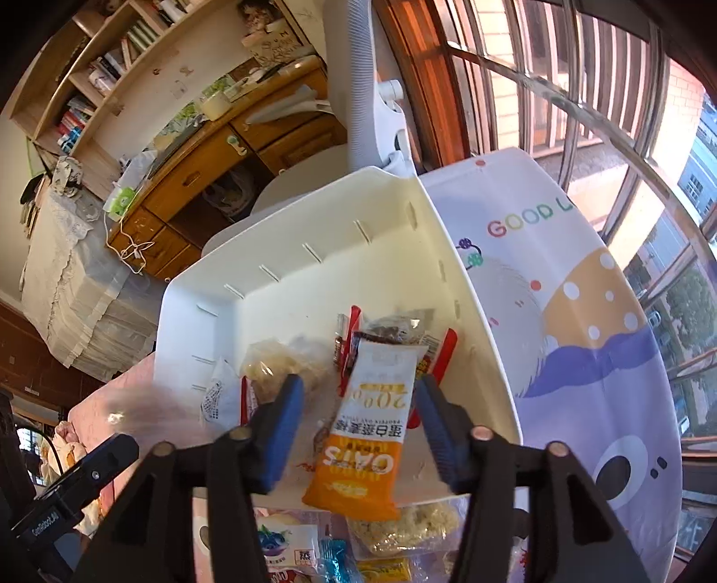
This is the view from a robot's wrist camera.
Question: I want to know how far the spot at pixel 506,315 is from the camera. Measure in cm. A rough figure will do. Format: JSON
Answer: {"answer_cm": 21}

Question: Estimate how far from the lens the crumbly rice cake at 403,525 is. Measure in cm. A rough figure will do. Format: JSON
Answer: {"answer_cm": 15}

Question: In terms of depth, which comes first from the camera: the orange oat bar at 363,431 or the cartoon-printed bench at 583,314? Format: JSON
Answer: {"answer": "orange oat bar"}

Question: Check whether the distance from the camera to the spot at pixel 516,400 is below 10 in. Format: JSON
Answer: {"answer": true}

